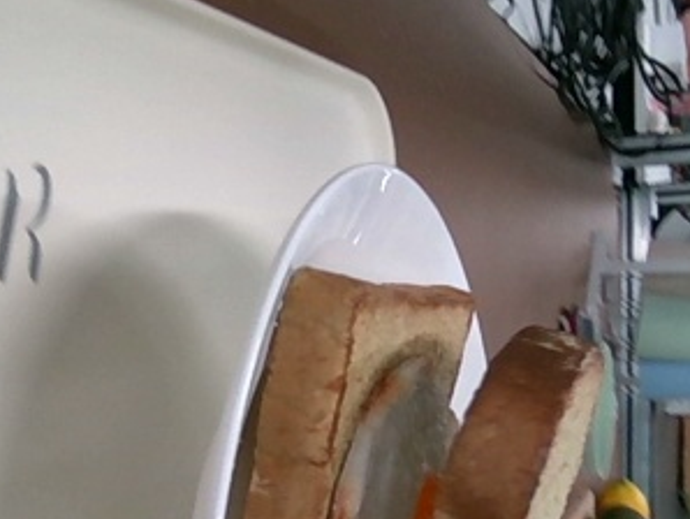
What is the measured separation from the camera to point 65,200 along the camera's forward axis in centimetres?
23.2

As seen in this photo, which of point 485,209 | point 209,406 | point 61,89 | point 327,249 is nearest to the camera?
point 327,249

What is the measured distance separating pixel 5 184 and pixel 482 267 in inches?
18.39

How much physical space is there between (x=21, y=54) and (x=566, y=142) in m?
0.822

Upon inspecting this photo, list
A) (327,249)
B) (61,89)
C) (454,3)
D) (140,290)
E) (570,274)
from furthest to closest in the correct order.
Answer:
(570,274) > (454,3) > (140,290) > (61,89) > (327,249)

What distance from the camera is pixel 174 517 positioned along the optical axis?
0.883 ft

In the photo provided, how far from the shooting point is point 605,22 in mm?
1085

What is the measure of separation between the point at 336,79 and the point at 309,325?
9.08 inches

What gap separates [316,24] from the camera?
0.391 m

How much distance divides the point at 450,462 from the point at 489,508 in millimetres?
12

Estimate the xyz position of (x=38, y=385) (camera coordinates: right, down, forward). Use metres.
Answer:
(-0.077, 0.032, 0.218)

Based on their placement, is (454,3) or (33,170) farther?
(454,3)

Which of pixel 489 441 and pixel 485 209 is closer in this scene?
pixel 489 441

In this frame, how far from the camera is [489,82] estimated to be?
68.0 cm

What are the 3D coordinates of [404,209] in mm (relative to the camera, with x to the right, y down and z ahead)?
(15, -13, 245)

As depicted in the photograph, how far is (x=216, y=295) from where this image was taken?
29.9 centimetres

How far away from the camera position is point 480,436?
18.8cm

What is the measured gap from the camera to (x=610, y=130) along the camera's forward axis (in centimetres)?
128.8

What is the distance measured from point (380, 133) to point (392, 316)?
247 millimetres

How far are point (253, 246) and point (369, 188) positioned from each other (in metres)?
0.113

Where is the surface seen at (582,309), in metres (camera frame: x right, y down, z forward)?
(0.261, 0.057, 1.023)

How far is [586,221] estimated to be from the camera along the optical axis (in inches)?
43.34

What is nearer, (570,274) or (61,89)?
(61,89)
